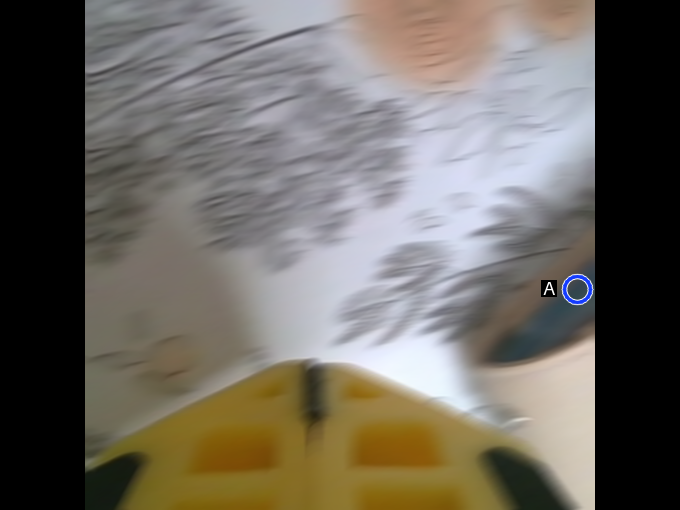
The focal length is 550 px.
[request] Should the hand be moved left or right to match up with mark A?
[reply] right
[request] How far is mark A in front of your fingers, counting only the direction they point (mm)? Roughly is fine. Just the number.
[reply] 43
